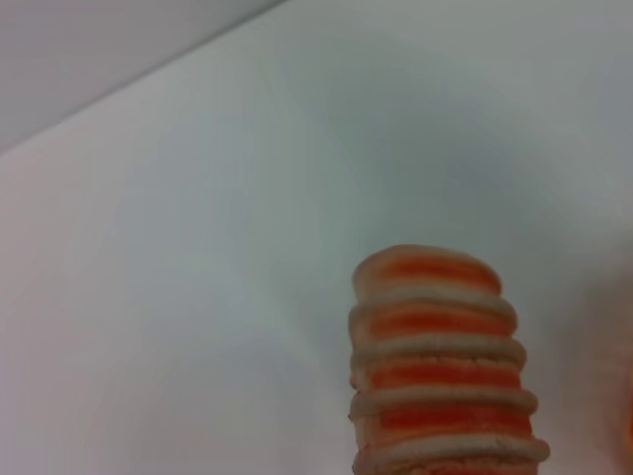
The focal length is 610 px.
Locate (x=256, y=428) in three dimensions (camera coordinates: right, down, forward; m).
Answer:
(-0.027, 0.085, 0.275)

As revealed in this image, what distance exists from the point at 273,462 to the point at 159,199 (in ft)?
0.48

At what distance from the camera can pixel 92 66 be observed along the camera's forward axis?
34.9cm

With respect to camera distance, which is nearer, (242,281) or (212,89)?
(242,281)

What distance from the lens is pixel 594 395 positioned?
0.29m

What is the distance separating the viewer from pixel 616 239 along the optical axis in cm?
33.4

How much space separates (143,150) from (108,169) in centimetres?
2.2

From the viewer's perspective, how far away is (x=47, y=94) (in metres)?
0.35

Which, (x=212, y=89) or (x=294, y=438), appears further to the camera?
(x=212, y=89)

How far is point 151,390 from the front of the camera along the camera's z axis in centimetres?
27.9

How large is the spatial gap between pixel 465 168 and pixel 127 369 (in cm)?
20.8

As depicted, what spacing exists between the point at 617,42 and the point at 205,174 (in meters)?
0.28

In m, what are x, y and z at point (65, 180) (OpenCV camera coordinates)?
(-0.133, -0.030, 0.326)

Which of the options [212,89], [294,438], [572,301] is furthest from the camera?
[212,89]

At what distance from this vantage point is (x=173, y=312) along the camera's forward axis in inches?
11.70

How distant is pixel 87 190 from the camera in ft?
1.06

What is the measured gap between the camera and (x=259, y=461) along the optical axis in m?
0.27
